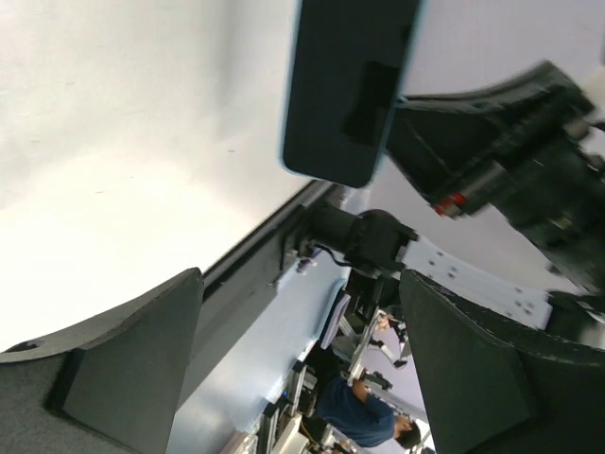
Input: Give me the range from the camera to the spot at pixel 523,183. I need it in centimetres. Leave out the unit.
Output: 21.5
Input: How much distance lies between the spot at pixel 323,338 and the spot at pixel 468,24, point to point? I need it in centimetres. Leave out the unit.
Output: 75.5
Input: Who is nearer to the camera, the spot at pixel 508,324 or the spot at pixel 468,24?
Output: spot at pixel 508,324
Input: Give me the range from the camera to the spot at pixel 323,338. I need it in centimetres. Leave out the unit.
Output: 97.6
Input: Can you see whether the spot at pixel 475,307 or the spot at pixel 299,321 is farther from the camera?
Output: spot at pixel 299,321
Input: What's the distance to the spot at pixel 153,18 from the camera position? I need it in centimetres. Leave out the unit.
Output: 19.2
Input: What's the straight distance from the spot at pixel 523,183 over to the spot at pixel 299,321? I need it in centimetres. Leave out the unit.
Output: 61.0
